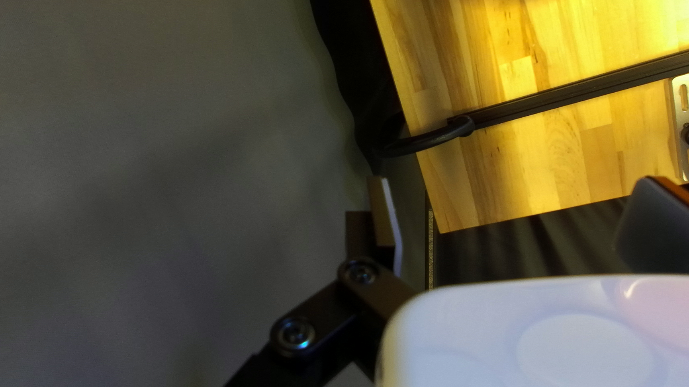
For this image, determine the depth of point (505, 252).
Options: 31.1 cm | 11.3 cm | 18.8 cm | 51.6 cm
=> 51.6 cm
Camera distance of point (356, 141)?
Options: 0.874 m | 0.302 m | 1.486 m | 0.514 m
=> 0.514 m
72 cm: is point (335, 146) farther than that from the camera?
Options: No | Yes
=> No
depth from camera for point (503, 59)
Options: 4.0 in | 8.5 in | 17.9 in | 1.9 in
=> 17.9 in
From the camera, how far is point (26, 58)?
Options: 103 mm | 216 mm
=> 216 mm
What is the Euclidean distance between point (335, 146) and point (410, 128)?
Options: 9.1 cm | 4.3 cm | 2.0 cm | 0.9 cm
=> 9.1 cm
